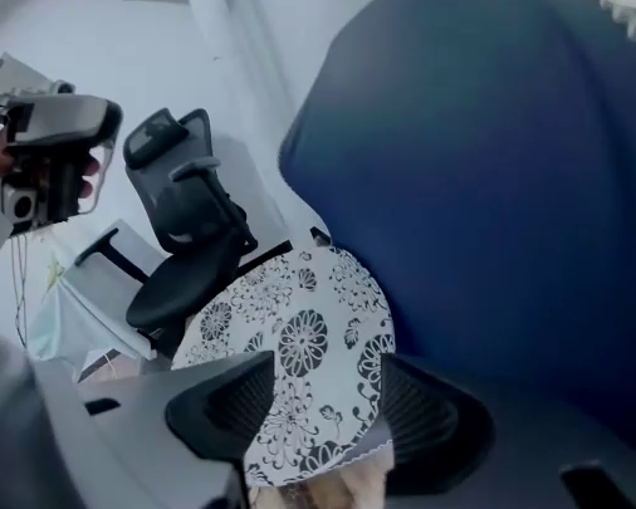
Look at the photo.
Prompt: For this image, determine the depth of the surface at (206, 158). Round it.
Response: ~0.44 metres

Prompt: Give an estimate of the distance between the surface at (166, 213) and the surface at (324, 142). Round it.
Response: ~0.90 metres

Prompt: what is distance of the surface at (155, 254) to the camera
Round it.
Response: ~0.92 metres

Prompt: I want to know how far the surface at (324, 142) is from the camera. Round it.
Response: ~0.25 metres

